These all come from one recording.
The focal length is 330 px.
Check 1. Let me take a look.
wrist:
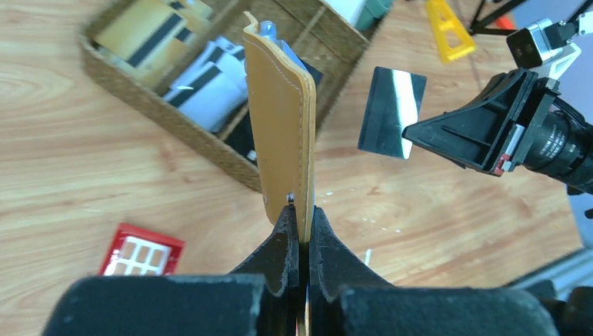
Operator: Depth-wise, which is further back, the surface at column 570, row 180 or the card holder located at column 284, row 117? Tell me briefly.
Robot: The surface at column 570, row 180.
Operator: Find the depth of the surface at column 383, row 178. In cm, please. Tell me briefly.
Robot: Roughly 49.7 centimetres.
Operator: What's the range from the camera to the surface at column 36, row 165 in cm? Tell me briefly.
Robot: 33.1 centimetres or so.
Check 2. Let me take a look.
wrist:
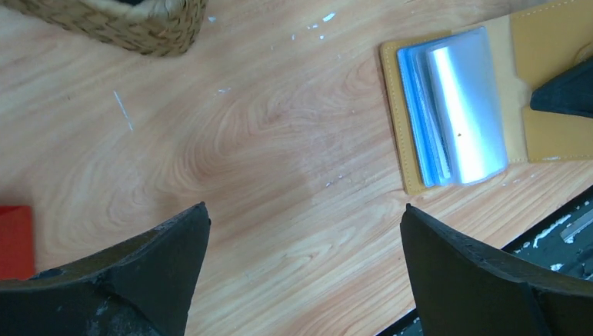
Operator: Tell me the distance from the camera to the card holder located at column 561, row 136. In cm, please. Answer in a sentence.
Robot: That's 21.1 centimetres.
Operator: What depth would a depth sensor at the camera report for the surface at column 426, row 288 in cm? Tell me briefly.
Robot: 11.5 centimetres, roughly.
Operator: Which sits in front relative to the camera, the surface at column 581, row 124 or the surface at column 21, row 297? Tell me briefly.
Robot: The surface at column 21, row 297, it seems.
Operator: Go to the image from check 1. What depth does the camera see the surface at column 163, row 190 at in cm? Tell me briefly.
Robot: 37.2 centimetres.
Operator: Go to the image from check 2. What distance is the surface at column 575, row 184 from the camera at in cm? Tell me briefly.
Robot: Close to 26.8 centimetres.
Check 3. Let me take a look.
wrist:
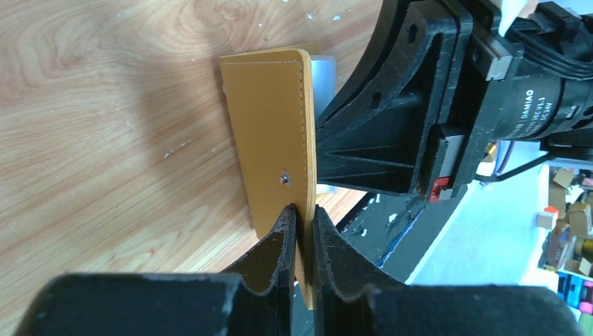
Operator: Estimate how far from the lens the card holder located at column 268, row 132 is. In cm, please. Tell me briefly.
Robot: About 14.2 centimetres.
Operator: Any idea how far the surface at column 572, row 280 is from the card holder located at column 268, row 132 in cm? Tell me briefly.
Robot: About 452.5 centimetres, straight-line.
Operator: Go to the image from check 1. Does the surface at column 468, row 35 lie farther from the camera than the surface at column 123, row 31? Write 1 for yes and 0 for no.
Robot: 1
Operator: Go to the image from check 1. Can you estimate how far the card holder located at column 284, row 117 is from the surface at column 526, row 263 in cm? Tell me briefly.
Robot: Estimated: 66.7 centimetres.
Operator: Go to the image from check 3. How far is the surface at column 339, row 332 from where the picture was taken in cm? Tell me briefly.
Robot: About 5.0 centimetres from the camera.
